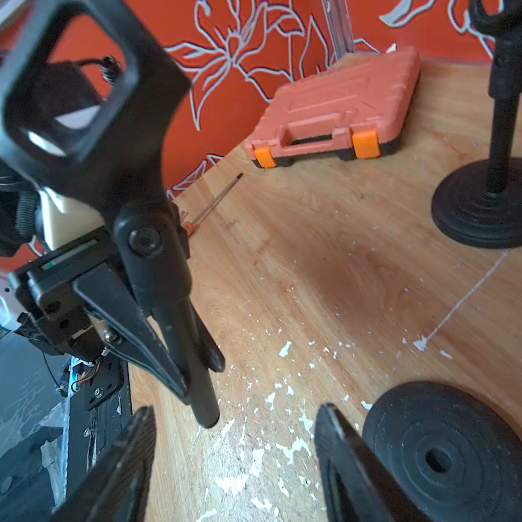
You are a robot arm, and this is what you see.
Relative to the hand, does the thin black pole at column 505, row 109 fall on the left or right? Right!
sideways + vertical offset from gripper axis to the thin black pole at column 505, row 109 It's 22.3 centimetres right and 8.0 centimetres up.
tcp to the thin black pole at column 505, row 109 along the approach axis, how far Something like 20.9 centimetres.
